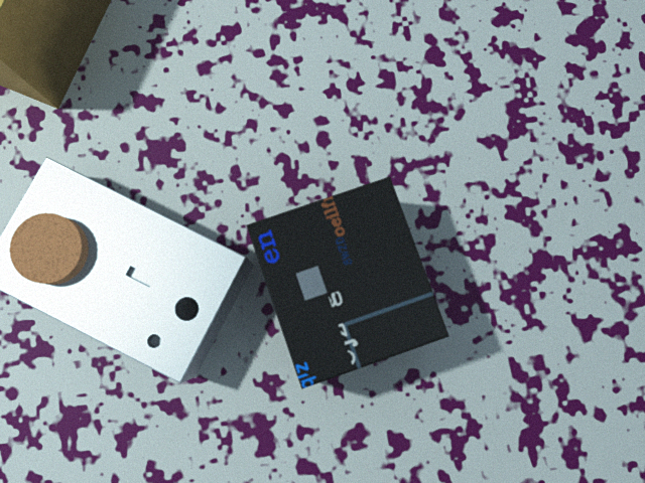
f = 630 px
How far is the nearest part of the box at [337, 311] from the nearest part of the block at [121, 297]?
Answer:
4 millimeters
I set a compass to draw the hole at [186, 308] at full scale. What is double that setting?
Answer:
9 millimeters
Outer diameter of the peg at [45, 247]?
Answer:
27 millimeters
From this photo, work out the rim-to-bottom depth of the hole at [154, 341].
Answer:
6 millimeters
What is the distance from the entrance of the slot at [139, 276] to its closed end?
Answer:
3 millimeters
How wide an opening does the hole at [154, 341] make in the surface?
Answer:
5 millimeters
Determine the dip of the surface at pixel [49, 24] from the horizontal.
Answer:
90°
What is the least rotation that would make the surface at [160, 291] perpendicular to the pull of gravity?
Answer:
0°
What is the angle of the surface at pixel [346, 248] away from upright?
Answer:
90°
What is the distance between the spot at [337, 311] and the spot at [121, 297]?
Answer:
84 millimeters
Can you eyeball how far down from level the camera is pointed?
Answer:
82°
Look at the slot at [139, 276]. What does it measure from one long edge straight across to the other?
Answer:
4 millimeters
